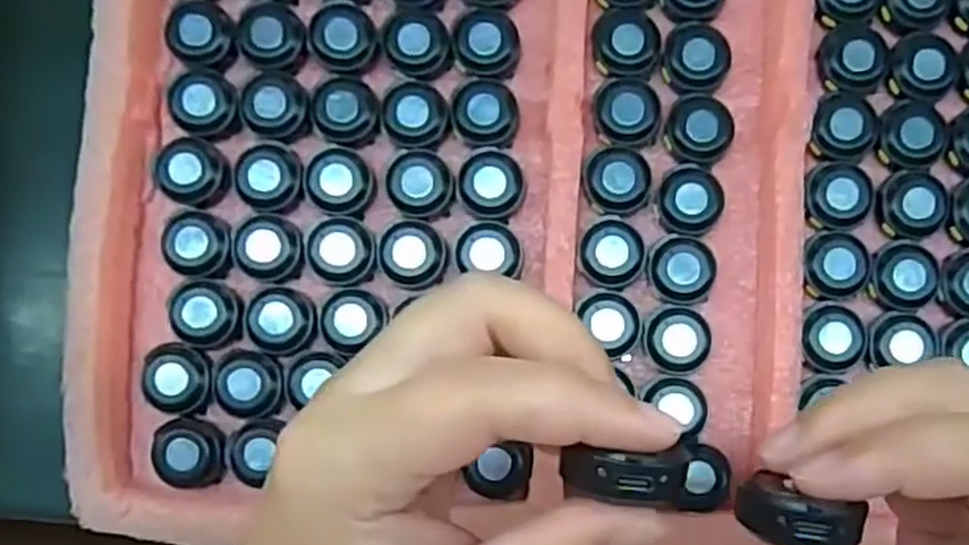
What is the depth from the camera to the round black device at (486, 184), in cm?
34.4
